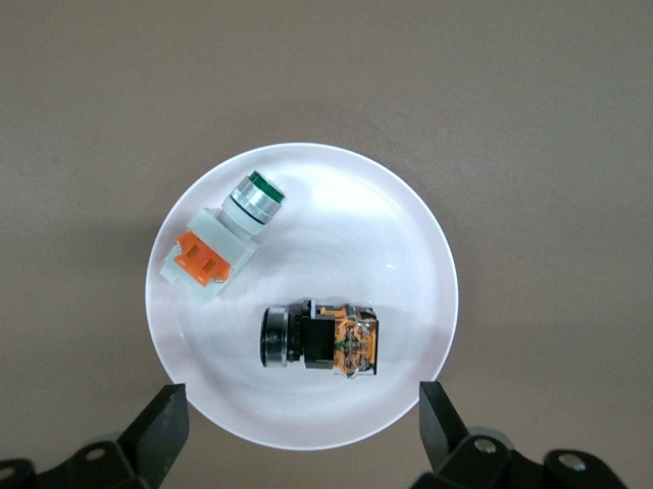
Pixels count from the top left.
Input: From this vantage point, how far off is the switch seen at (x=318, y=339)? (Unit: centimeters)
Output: Approx. 22.5 cm
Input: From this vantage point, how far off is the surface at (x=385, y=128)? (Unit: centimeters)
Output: Approx. 24.0 cm
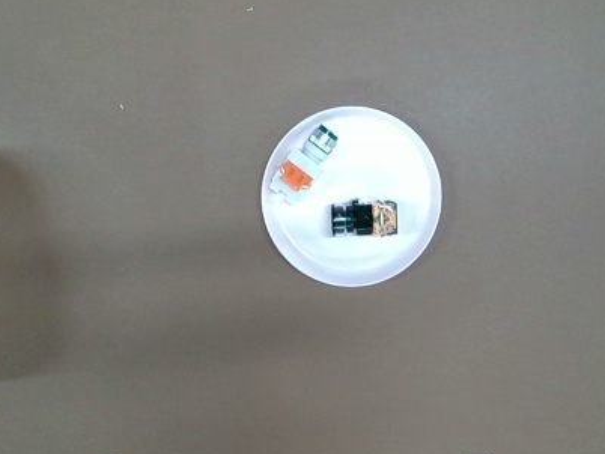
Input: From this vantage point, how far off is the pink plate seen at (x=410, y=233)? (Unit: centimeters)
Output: Approx. 60.9 cm
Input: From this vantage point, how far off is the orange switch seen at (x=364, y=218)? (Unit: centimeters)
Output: Approx. 60.4 cm
